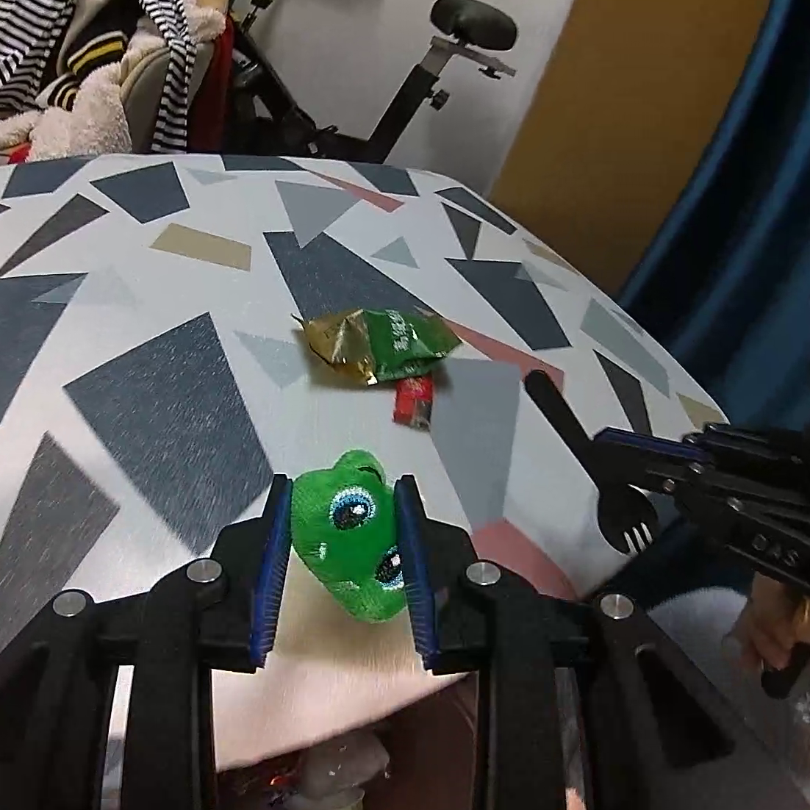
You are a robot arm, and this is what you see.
distance the green-and-gold foil snack wrapper seen at 374,348 to the exercise bike seen at 268,122:
981 millimetres
the green-and-gold foil snack wrapper seen at 374,348 physical width:
48 millimetres
more distant of the green-and-gold foil snack wrapper seen at 374,348 / the exercise bike seen at 268,122:
the exercise bike
